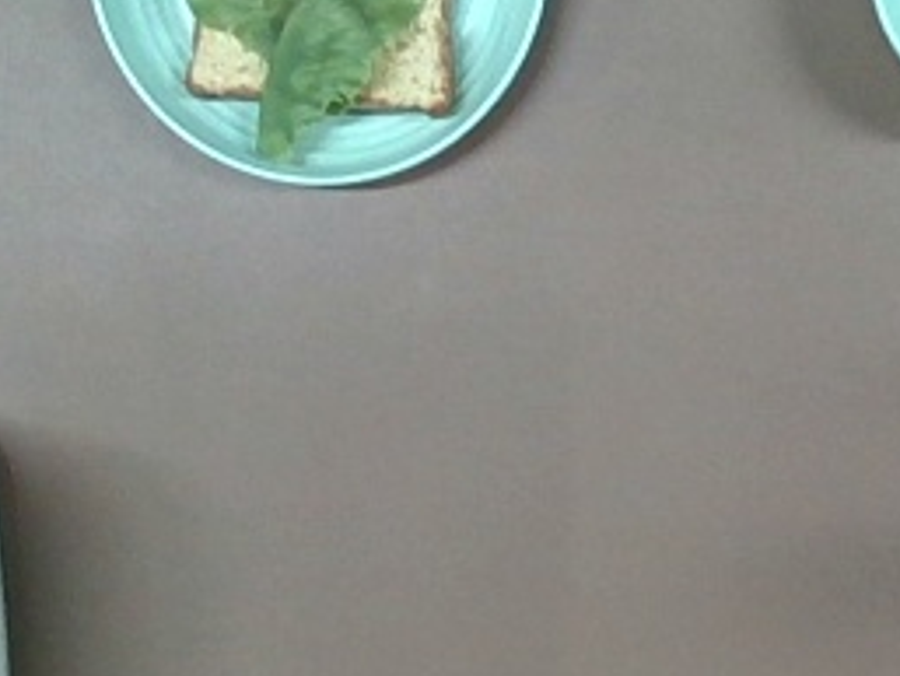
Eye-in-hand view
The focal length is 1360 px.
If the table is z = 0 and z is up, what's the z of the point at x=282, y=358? 0.000 m
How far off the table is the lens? 0.622 m
